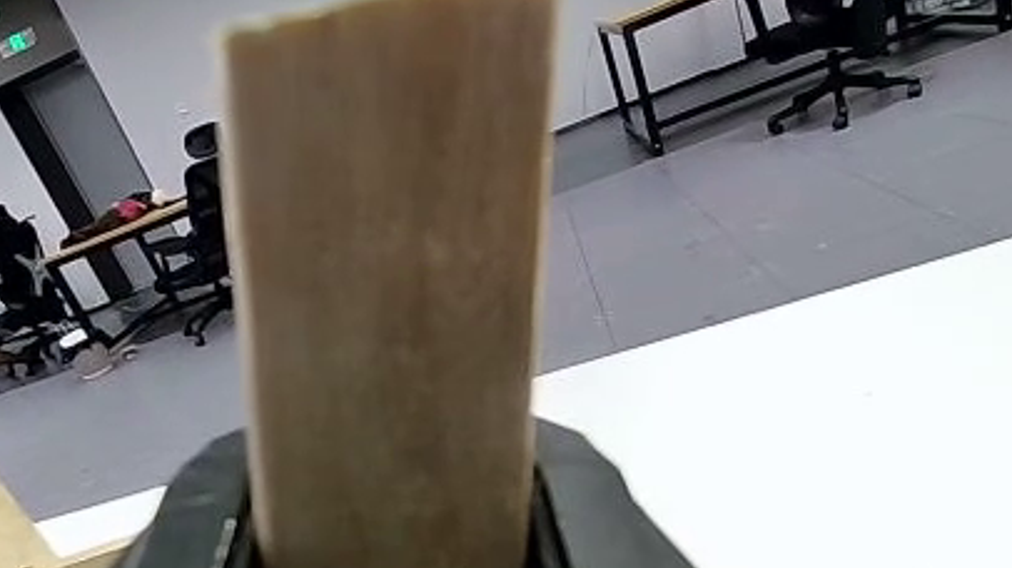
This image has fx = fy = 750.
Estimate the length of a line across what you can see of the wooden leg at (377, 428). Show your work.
True size: about 2.4 cm
Edges: (252, 426), (529, 431)
Apparent size = sqrt((529 - 252)^2 + (431 - 426)^2) = 277 px
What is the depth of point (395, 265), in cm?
6.0
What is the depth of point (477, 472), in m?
0.064
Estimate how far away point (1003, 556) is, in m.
0.263
